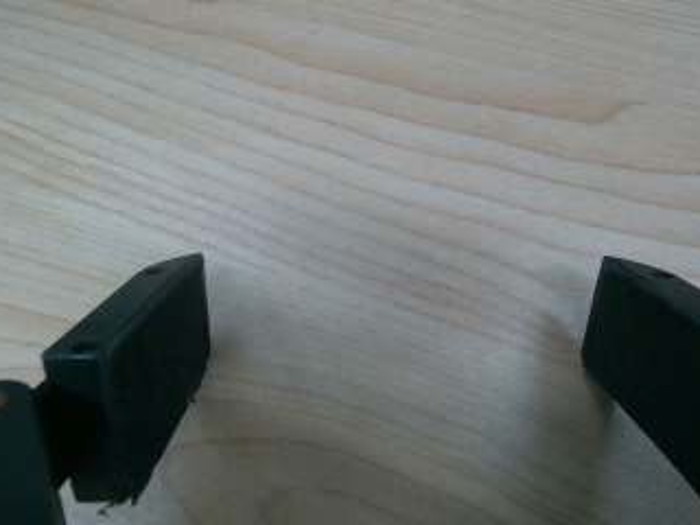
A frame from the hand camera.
From the lens, the surface at (263, 281) is about 110 mm away.
In camera coordinates, the surface at (679, 49) has a depth of 145 mm.
The depth of the surface at (99, 464) is 61 mm.
